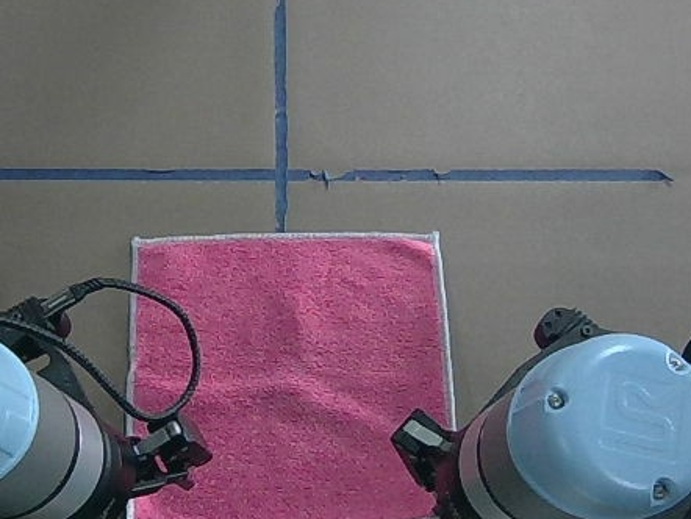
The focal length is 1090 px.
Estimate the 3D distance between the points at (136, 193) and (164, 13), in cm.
17.2
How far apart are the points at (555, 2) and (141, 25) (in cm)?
36.5
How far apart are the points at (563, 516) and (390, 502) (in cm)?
30.2
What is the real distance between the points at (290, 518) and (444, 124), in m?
0.356
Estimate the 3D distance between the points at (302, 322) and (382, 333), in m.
0.062
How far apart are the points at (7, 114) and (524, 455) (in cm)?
60.9
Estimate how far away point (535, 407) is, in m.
0.458
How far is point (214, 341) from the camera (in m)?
0.841
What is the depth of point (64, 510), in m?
0.583
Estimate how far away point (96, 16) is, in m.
0.947
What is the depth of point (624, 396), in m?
0.445
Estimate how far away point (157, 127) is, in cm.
91.2
